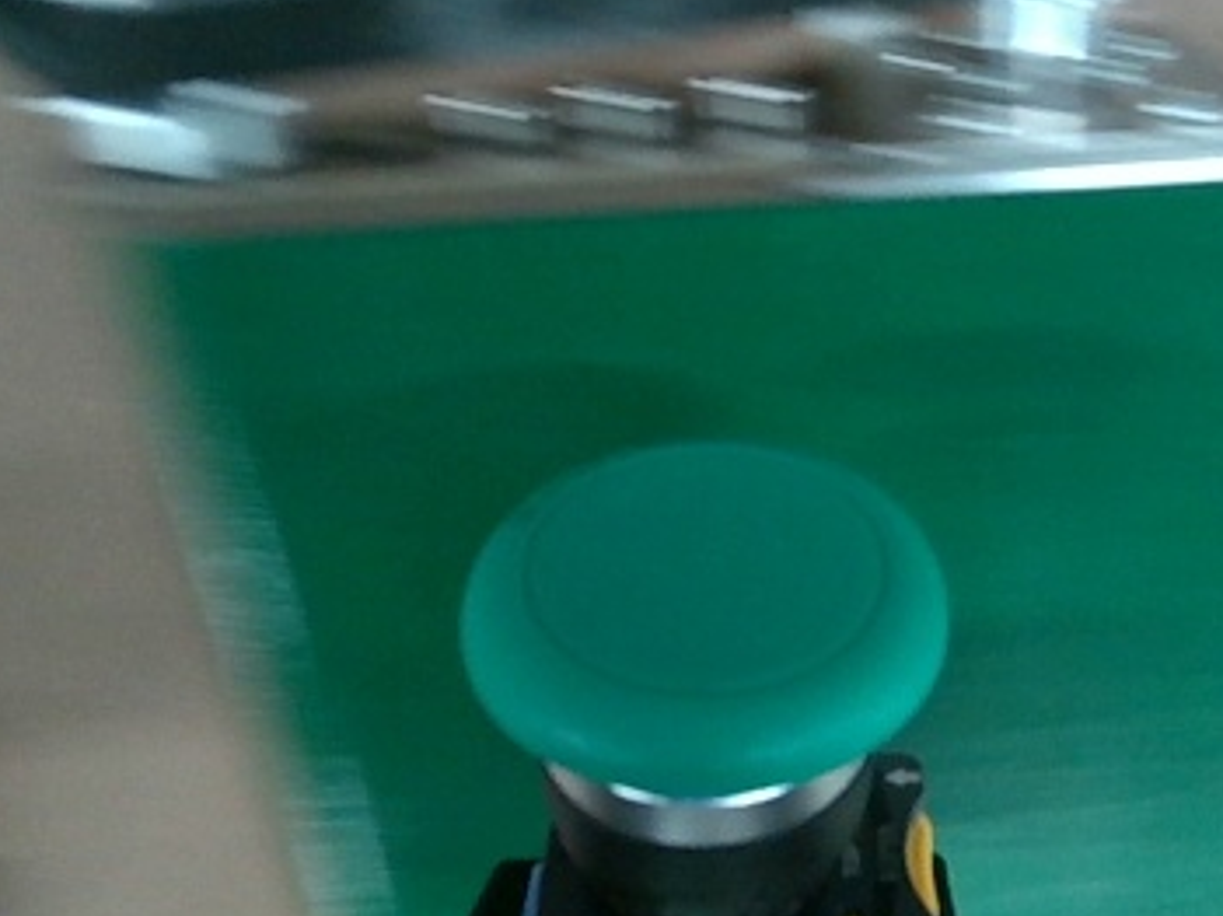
Camera distance of the green-capped button at (711, 617)? In inches, please. Round it. 4
would the green-capped button at (711, 617) be more than 1 inch across
True or false? True.
